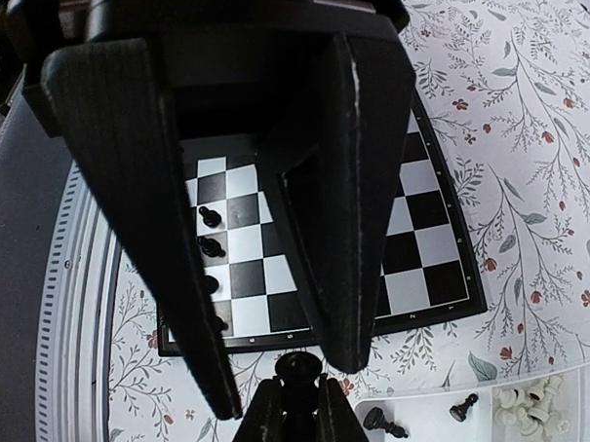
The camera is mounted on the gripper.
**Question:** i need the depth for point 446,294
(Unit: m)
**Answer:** Maybe 0.236 m.

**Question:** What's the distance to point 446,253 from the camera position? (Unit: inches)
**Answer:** Its depth is about 9.7 in.

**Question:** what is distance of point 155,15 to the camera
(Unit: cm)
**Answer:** Approximately 4.6 cm.

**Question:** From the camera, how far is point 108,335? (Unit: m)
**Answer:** That's 0.302 m.

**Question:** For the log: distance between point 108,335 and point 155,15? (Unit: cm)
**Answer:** 34.7 cm

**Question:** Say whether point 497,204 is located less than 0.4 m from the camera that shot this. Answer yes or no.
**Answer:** yes

